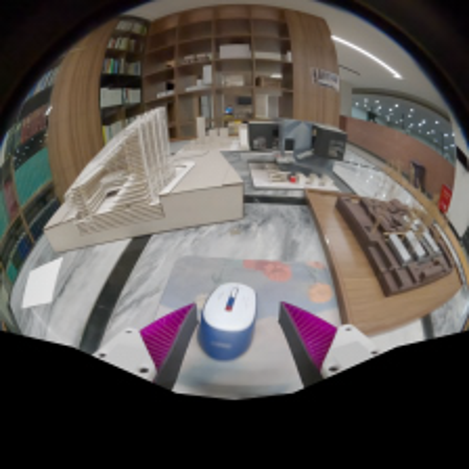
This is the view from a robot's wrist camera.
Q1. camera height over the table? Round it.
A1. Approximately 23 centimetres.

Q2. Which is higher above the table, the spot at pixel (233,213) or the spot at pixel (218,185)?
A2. The spot at pixel (218,185).

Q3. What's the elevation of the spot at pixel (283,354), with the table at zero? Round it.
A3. Approximately 0 centimetres.

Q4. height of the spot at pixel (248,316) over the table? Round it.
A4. Approximately 4 centimetres.

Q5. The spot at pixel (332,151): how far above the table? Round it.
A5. Approximately 14 centimetres.

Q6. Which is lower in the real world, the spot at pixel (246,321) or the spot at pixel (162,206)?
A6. The spot at pixel (246,321).

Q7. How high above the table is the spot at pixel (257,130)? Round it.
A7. Approximately 16 centimetres.

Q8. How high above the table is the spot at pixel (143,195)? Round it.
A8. Approximately 9 centimetres.

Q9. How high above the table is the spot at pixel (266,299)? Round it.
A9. Approximately 0 centimetres.

